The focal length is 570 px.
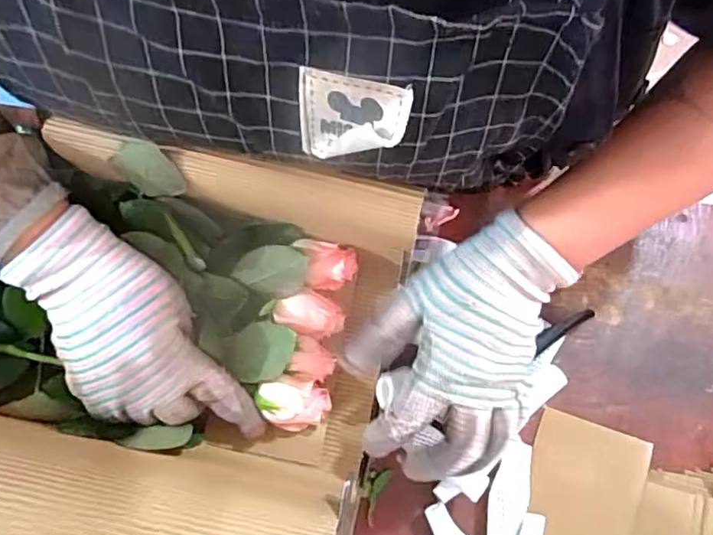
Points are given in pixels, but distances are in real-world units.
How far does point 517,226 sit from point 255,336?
0.583 feet

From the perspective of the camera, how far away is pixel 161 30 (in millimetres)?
206

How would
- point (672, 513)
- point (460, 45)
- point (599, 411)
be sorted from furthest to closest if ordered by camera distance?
point (599, 411) > point (672, 513) > point (460, 45)

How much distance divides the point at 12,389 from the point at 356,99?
0.308 meters

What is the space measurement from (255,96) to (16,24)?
89mm

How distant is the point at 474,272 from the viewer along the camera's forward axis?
1.012 ft

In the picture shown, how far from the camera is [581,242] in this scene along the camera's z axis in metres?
0.309

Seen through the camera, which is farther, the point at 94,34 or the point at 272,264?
the point at 272,264

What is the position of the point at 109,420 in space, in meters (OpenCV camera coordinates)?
(-0.148, 0.092, 0.353)

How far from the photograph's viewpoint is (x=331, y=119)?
223mm

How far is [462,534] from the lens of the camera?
40.1 centimetres

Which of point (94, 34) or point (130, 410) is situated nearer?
point (94, 34)

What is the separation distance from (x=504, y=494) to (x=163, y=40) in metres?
0.352

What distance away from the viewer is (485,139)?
0.237 meters

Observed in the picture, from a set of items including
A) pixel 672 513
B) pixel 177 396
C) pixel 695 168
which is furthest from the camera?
pixel 672 513

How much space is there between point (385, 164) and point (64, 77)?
13.0 centimetres

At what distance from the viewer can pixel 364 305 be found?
405 mm

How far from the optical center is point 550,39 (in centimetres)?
19.3

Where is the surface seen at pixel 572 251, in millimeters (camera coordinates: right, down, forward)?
(121, -9, 312)

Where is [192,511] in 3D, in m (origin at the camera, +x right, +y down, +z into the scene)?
(-0.070, 0.105, 0.251)

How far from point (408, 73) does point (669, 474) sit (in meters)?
0.368

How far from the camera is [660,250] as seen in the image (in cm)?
45.1

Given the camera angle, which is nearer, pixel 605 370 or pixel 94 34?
pixel 94 34
